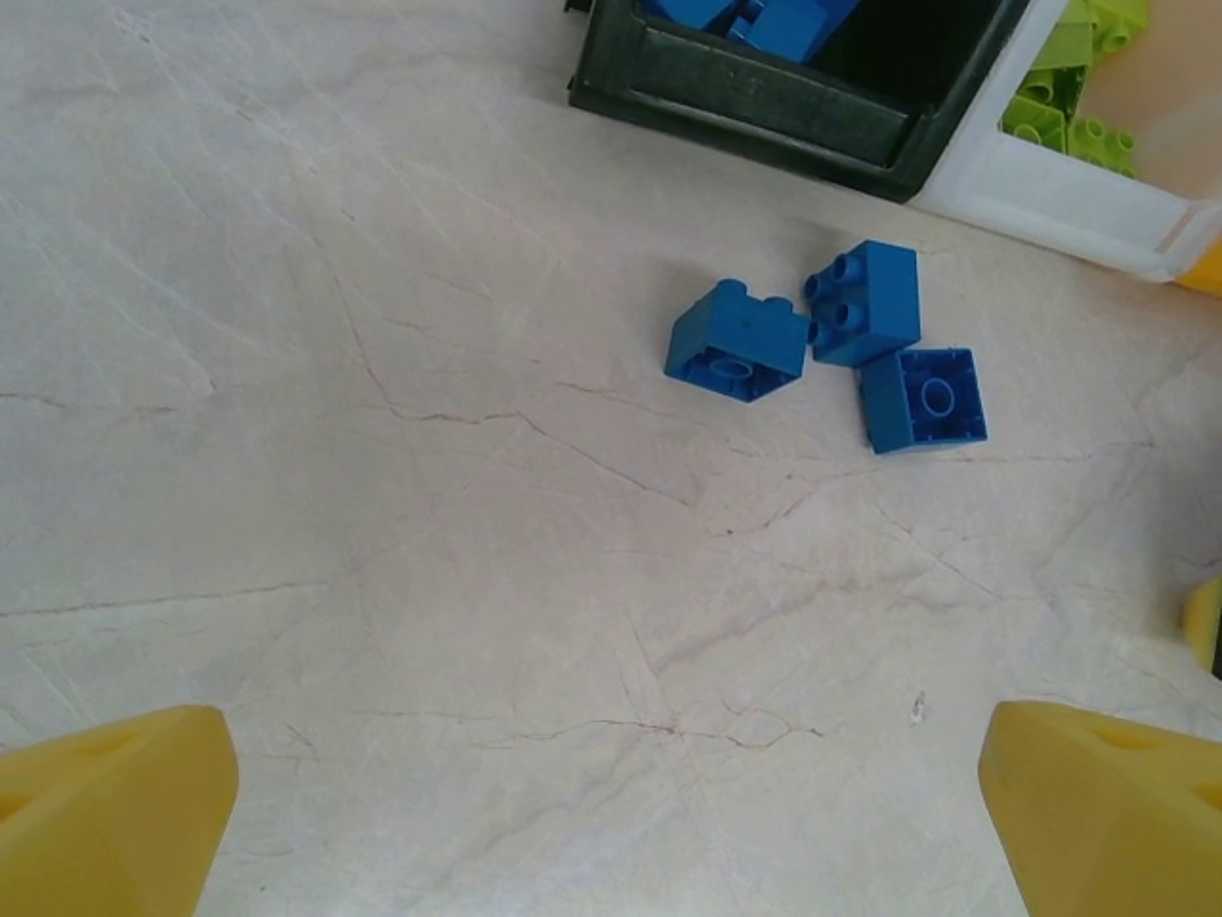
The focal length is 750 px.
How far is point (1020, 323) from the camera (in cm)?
29.2
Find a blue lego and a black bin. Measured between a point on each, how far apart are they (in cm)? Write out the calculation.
Blue lego: at (919, 392), depth ≈ 24.4 cm
Black bin: at (863, 119), depth ≈ 22.9 cm
Gap across the image ≈ 8.6 cm
Depth gap = 24.4 - 22.9 = 1.5 cm
Total distance = sqrt(gap across the image^2 + depth gap^2) = sqrt(8.6^2 + 1.5^2) = 8.7 cm
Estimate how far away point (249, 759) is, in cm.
18.4
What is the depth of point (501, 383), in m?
0.222
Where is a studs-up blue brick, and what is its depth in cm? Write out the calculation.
Pixel: (736, 344)
Edges: (678, 320), (803, 361)
Span in pixels = sqrt((803 - 678)^2 + (361 - 320)^2) = 132 px
Physical span ≈ 4.0 cm
Depth = focal length * physical span / span in pixels = 750 * 4.0 / 132 = 22.7 cm
